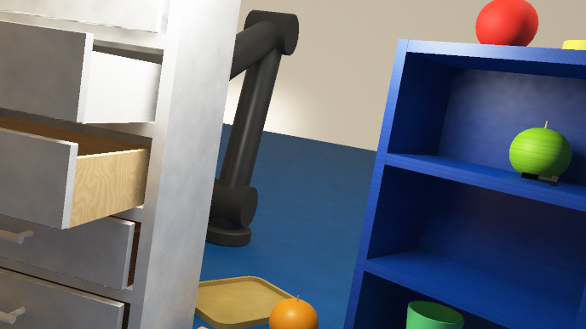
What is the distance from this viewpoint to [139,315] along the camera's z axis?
0.67 m

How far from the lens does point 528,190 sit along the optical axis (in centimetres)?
65.9

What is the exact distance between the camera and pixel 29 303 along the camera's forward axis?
0.69 metres

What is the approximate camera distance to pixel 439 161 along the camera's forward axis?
778 millimetres

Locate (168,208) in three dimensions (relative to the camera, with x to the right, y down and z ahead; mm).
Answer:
(-158, 56, 687)

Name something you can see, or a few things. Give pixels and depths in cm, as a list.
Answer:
- tray [238, 302]: 100.2 cm
- bolt [542, 178]: 69.3 cm

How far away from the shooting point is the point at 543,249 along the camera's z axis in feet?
2.61

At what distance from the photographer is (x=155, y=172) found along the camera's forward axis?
0.65 metres

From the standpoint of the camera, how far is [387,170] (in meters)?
0.79

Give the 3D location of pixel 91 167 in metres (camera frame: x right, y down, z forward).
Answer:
(-0.206, 0.003, 0.551)

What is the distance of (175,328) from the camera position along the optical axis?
78.9 centimetres
